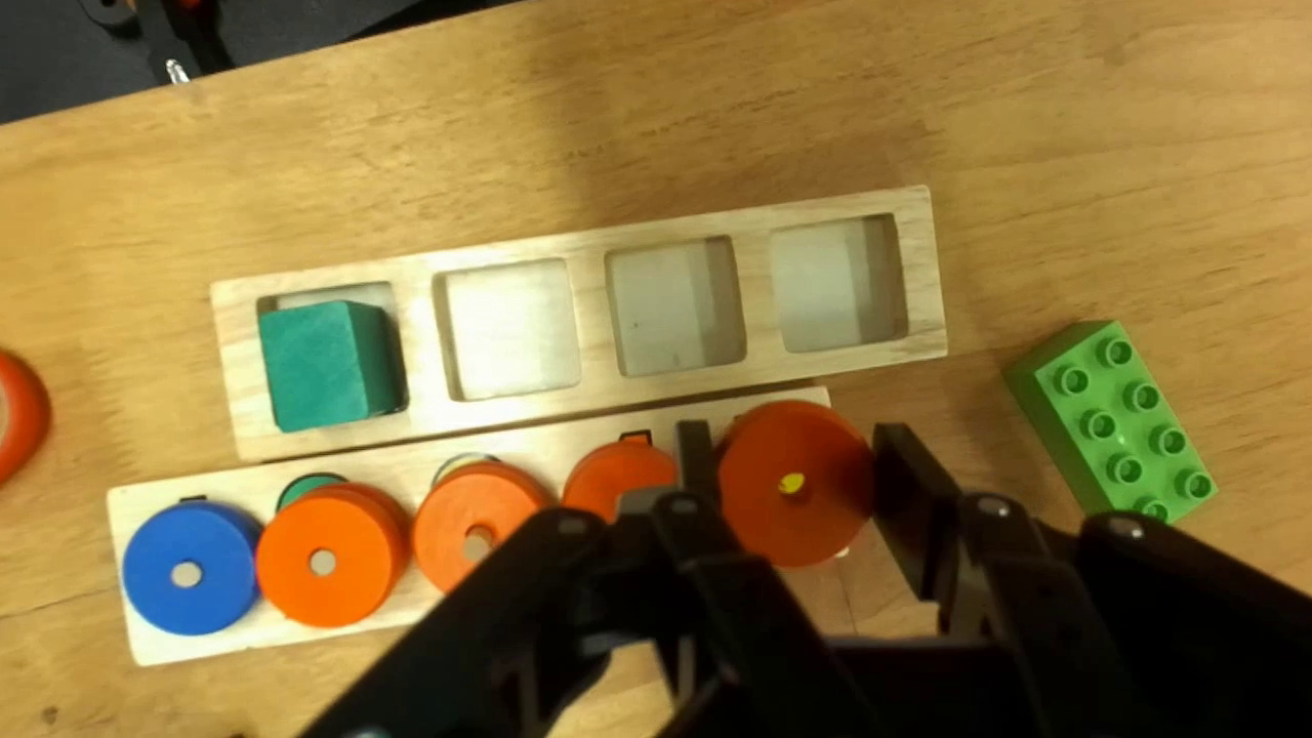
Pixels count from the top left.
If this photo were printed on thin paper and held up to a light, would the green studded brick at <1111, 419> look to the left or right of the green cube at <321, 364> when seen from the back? Left.
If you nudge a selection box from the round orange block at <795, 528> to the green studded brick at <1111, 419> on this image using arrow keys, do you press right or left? Right.
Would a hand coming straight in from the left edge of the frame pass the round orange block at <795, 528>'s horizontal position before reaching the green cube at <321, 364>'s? No.
